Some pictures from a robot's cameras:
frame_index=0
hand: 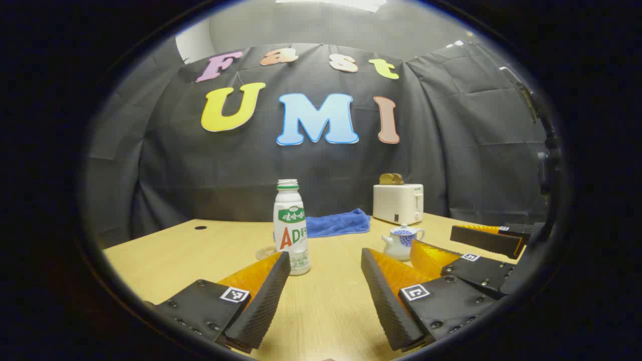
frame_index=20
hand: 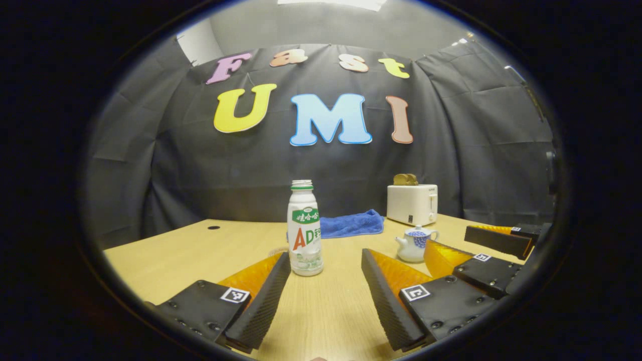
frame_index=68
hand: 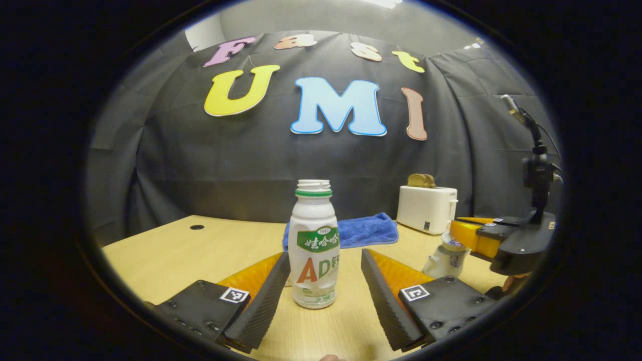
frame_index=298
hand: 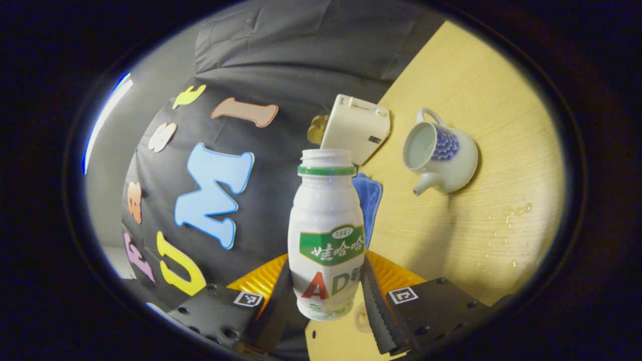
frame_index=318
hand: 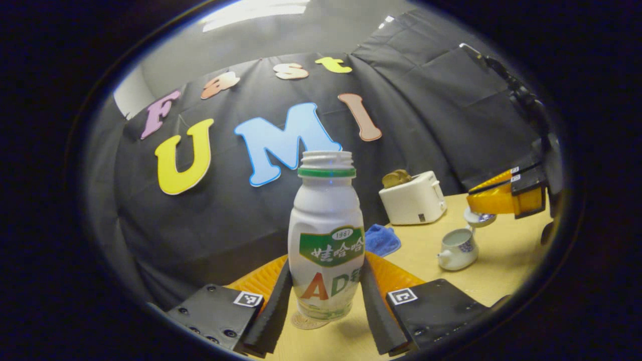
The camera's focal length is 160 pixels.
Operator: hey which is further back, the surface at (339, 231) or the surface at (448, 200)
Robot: The surface at (448, 200).
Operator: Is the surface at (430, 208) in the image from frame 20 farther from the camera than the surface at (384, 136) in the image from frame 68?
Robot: No.
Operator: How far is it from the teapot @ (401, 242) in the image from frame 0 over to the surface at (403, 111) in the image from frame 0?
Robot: 780 millimeters.
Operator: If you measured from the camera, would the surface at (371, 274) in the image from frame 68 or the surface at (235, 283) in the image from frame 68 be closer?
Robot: The surface at (235, 283) in the image from frame 68.
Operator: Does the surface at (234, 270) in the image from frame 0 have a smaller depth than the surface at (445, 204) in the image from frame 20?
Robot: Yes.
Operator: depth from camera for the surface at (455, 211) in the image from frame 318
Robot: 340 millimeters.
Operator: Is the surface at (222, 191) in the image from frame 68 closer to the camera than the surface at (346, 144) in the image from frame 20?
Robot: Yes.
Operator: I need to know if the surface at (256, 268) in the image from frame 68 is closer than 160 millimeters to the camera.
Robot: Yes.
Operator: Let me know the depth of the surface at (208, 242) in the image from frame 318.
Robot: 427 millimeters.
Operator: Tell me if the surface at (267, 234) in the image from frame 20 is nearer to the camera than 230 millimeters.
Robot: No.
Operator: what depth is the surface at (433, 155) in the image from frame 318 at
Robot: 603 millimeters.
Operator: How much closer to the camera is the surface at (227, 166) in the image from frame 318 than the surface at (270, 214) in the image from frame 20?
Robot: 166 millimeters.
